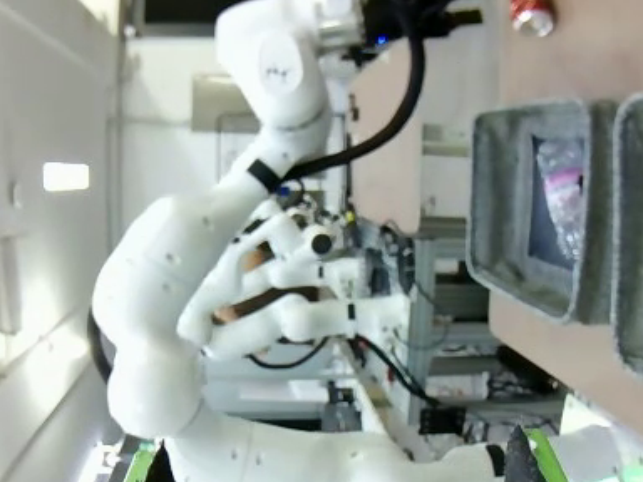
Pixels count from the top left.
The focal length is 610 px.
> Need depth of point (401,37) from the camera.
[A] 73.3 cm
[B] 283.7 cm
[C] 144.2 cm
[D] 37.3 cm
A
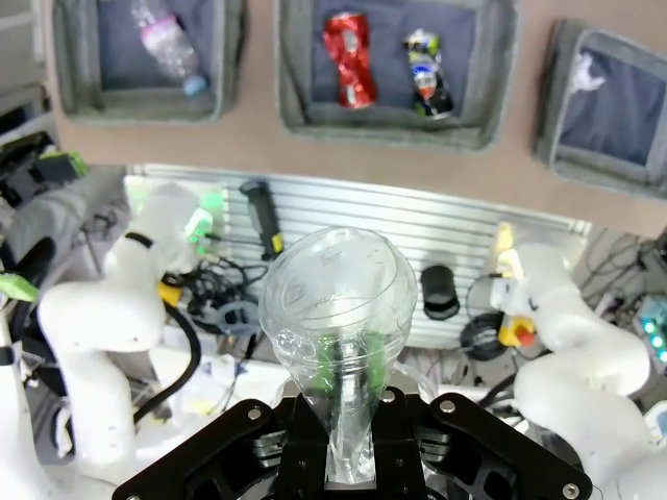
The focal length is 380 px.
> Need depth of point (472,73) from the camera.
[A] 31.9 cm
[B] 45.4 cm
B
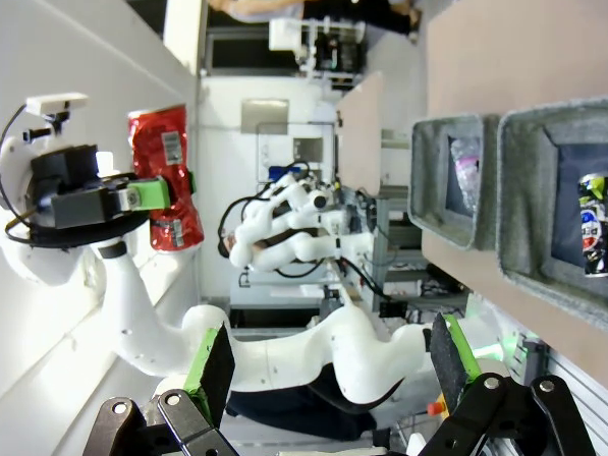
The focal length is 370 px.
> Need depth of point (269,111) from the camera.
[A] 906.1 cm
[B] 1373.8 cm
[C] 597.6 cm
C
